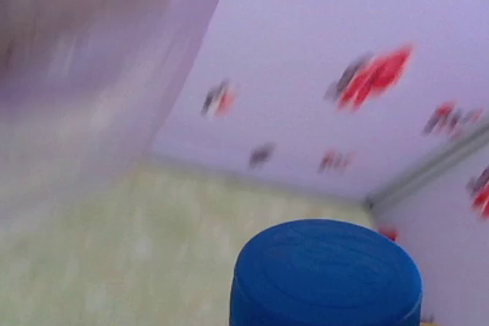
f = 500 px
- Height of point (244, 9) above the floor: 219 millimeters
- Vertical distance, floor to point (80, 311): 0 millimeters
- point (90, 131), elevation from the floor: 294 millimeters
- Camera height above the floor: 435 millimeters
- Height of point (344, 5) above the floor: 278 millimeters
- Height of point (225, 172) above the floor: 0 millimeters
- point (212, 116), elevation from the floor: 68 millimeters
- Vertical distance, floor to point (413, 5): 323 millimeters
